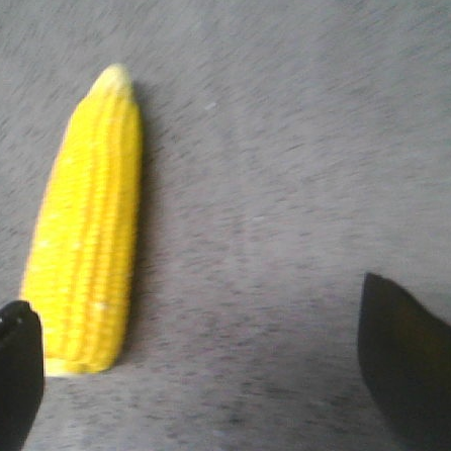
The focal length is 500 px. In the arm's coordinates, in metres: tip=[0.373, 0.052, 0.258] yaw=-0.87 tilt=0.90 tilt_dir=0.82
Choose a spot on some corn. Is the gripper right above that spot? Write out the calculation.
Corn: at (79, 266)
Spot straight below the gripper: (250, 413)
Offset right in the image ≈ -0.072 m
Offset up in the image ≈ 0.058 m
Image right, in the arm's axes = (cos(yaw), sin(yaw)) = (cos(-0.87), sin(-0.87)) = (0.645, -0.764)
Image up, in the arm's axes = (-sin(yaw), cos(yaw)) = (0.764, 0.645)
Move = offset right * image right + offset up * image up = -0.072 * (0.645, -0.764) + 0.058 * (0.764, 0.645) = (-0.002, 0.092) m
Goal = tip + move = (0.373, 0.052) + (-0.002, 0.092) = (0.371, 0.144) m
Distance to move = sqrt((-0.002)^2 + 0.092^2) = 0.092 m
Lined up (within 0.02 m)? 0.092 >= 0.02, so no
